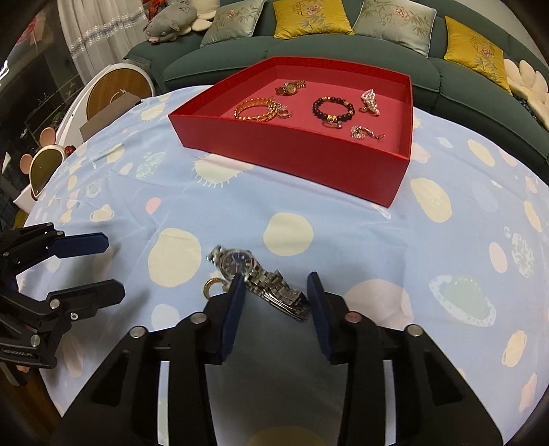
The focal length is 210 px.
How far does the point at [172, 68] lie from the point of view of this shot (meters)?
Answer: 0.875 m
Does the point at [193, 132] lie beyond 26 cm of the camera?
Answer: nope
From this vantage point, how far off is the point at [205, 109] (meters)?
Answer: 0.238 m
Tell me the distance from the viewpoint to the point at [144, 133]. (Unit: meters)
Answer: 0.293 m
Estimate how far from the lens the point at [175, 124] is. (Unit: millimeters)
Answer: 203 mm
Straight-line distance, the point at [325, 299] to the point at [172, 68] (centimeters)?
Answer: 136.4 cm
